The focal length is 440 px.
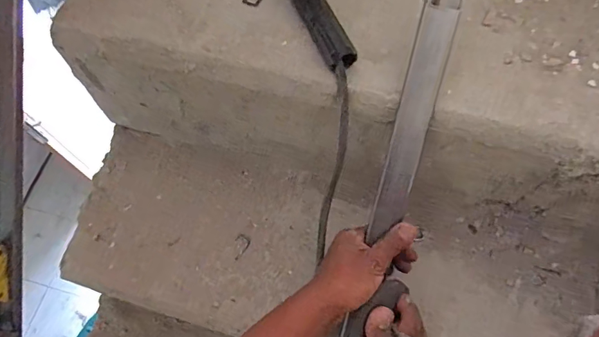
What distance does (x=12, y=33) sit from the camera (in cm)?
44.2

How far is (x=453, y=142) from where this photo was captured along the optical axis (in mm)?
474

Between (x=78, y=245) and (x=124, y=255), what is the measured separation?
0.076 m

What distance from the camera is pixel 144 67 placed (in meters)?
0.506

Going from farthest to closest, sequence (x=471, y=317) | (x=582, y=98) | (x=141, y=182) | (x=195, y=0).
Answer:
1. (x=141, y=182)
2. (x=471, y=317)
3. (x=195, y=0)
4. (x=582, y=98)

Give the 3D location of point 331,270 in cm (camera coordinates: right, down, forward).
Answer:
(3.2, 10.5, 45.2)

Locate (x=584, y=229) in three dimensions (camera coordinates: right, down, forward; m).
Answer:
(0.378, 0.080, 0.593)

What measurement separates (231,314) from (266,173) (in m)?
0.204

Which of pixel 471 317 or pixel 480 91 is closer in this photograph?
pixel 480 91

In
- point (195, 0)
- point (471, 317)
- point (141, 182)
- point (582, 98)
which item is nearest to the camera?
point (582, 98)

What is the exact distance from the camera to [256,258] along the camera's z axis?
2.004 ft

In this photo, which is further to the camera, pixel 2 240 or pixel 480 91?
pixel 2 240

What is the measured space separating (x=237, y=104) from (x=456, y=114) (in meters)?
0.248

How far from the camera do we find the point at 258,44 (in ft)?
1.564

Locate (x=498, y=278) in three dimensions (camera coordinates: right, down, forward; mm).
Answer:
(269, 148, 603)

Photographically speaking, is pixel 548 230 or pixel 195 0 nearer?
pixel 195 0

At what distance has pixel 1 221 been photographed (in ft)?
1.644

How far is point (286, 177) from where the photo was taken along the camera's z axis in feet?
2.127

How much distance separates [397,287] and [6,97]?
482 millimetres

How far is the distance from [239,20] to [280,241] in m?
0.304

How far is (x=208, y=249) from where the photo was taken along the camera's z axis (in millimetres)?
618

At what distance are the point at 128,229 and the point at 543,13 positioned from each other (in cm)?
59.9

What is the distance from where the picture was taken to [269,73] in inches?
18.28
